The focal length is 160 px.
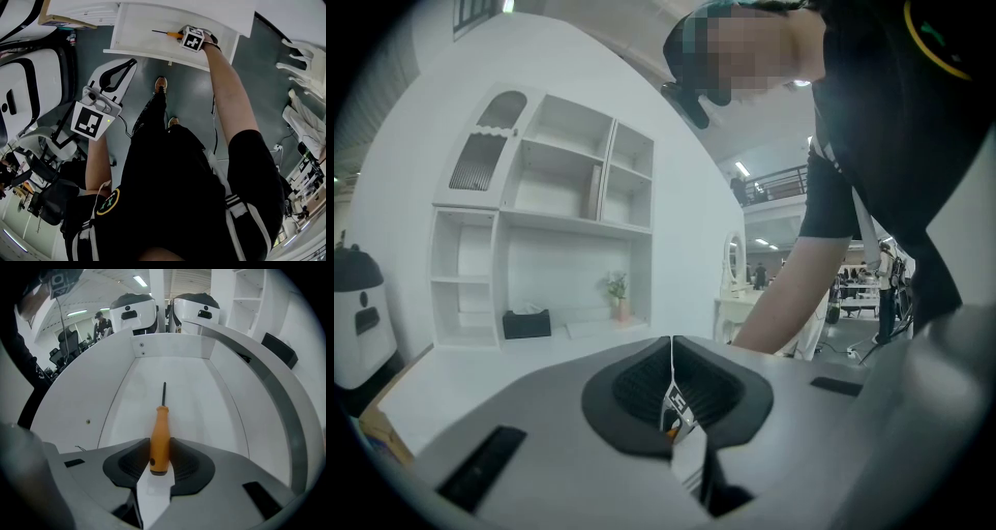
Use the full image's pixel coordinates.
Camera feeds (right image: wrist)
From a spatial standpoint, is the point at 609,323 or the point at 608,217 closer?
the point at 609,323

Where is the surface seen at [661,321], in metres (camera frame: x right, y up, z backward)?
(-0.046, -0.475, -1.210)

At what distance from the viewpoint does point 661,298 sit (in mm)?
1215

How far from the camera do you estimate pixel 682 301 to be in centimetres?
138.1

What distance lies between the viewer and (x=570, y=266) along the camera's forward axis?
0.779 m

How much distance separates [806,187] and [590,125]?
202.40 inches

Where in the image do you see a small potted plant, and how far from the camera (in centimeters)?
[615, 295], 83.1 centimeters

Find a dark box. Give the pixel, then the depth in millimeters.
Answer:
(528, 324), 513 millimeters

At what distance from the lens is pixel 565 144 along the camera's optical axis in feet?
2.364

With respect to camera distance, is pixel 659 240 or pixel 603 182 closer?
pixel 603 182

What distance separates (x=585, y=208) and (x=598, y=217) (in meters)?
0.111

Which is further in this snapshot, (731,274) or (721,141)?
(721,141)

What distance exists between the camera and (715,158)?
4.306 m

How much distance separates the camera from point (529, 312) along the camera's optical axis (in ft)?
1.801

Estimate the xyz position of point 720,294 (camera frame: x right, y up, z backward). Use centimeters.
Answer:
(67.1, -40.5, -189.2)

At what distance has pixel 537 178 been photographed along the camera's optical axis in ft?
2.097

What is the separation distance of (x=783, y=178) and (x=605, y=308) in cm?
540.7

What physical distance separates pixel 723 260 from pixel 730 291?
0.415 metres

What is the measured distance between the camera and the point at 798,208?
10.436 feet
